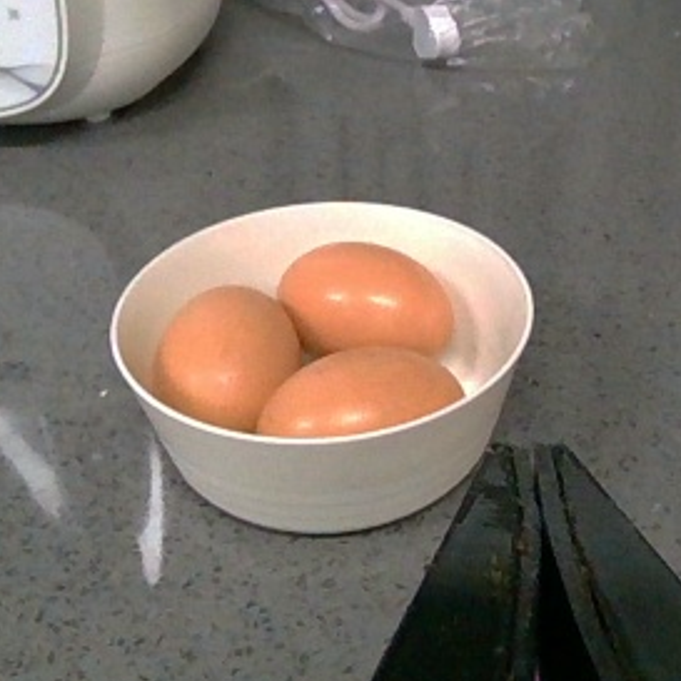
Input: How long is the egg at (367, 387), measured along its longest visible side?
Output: 50 mm
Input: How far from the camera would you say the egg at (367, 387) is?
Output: 254 mm
